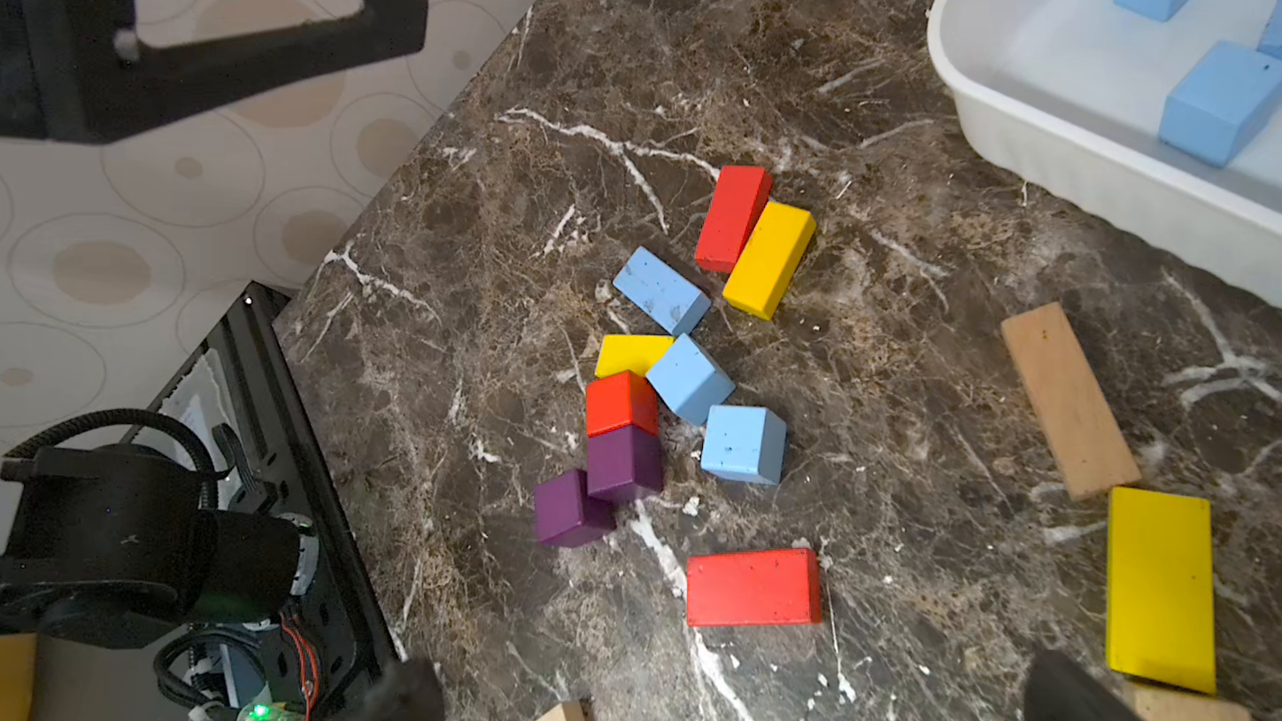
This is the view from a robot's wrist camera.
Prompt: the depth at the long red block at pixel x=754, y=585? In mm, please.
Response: I'd say 269 mm.

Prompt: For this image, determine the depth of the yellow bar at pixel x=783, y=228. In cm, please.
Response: The depth is 33.1 cm.

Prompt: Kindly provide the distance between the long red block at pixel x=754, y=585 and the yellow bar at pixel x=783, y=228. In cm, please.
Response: About 17.5 cm.

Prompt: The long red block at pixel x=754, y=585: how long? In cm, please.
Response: I'd say 6.2 cm.

